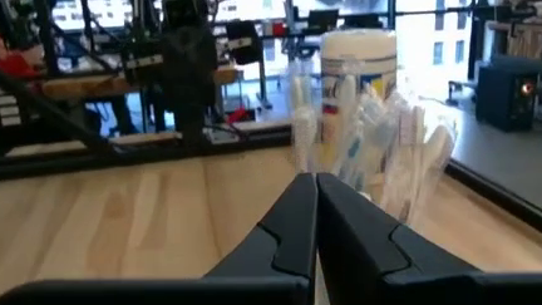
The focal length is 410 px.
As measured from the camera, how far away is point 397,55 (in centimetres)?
53.4

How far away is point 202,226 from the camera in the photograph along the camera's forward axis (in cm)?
50.2

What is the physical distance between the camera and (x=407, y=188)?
285 millimetres

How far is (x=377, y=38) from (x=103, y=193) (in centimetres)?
44.5

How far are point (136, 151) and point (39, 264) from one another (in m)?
0.284

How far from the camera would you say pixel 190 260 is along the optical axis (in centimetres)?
44.0

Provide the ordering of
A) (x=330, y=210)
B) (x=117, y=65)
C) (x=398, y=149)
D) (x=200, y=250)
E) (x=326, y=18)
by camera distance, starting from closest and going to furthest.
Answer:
(x=330, y=210), (x=398, y=149), (x=200, y=250), (x=117, y=65), (x=326, y=18)

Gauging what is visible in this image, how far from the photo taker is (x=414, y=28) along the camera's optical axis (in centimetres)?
474.9

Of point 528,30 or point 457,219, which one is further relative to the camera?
point 528,30

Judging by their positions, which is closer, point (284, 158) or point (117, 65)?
point (284, 158)

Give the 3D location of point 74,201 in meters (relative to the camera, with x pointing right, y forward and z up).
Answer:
(-0.276, 0.587, -0.068)

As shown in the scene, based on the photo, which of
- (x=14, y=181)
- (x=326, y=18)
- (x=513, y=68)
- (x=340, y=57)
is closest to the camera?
(x=340, y=57)

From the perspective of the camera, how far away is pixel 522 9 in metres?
3.320

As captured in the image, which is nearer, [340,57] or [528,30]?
[340,57]

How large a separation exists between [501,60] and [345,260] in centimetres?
377.1

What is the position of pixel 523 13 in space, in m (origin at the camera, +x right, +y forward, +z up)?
(2.146, 3.294, 1.178)

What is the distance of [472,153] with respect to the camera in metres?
2.702

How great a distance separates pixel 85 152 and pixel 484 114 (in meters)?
3.252

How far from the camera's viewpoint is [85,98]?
1.595m

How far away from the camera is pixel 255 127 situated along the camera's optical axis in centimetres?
81.4

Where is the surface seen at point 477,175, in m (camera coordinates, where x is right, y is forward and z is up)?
(0.289, 0.564, -0.031)

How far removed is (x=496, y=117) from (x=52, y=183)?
3242 mm

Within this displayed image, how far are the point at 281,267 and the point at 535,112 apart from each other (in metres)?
3.693
